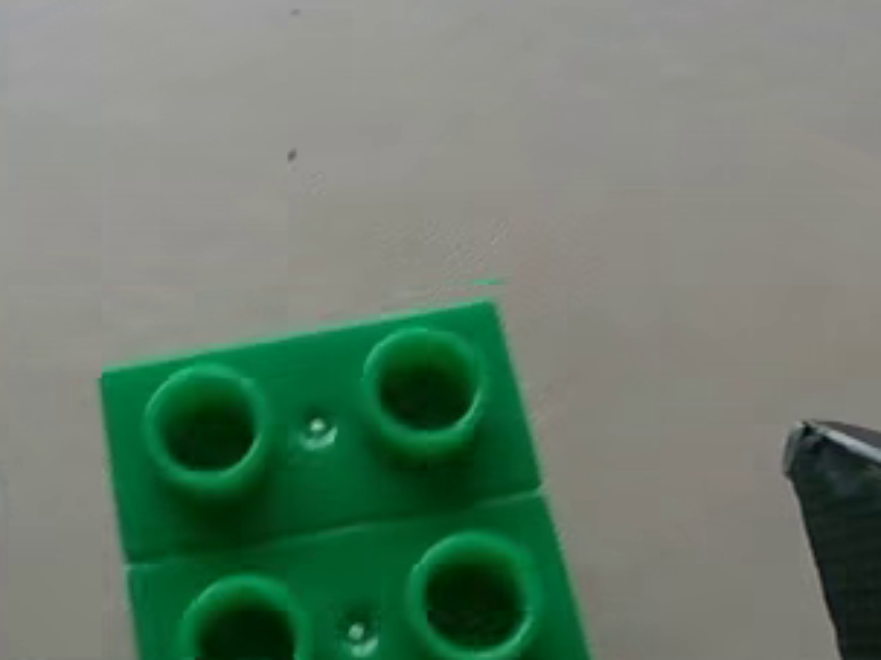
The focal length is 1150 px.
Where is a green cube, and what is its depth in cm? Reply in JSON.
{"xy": [350, 582], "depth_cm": 8.9}
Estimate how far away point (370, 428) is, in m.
0.09
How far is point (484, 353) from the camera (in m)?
0.09
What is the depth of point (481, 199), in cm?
14.0
